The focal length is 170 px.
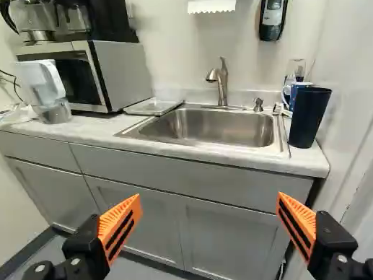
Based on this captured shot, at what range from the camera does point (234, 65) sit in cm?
95.5

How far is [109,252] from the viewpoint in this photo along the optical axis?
0.404 feet

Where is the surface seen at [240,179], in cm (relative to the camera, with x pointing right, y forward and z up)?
(17.7, 53.5, -13.0)

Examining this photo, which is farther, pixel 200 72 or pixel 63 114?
pixel 200 72

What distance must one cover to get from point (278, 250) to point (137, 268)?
0.817 m

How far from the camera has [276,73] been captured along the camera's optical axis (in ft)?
2.903

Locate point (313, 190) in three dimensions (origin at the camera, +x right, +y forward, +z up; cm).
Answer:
(39.4, 47.4, -15.7)

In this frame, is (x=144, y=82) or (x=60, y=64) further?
(x=144, y=82)

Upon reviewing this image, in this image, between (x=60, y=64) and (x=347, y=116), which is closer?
(x=347, y=116)

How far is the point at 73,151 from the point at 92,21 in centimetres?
60.0

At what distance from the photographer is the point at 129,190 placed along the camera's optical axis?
75.8cm

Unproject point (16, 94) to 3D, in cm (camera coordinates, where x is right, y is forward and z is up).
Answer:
(-88.2, 101.4, 23.3)

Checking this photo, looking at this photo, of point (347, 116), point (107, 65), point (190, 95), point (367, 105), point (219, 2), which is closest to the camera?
point (367, 105)

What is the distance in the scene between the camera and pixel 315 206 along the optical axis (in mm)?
444

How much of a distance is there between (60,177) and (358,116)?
115.7 cm

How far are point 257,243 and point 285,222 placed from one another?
23.69 inches

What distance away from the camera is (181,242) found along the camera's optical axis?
78.8 cm

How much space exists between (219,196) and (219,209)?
0.060 m

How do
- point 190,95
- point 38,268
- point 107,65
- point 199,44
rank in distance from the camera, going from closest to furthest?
point 38,268, point 107,65, point 199,44, point 190,95

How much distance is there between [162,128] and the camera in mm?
879

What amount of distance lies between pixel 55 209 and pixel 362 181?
1444 millimetres

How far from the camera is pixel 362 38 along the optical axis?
35.1cm

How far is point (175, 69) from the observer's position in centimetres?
109.2
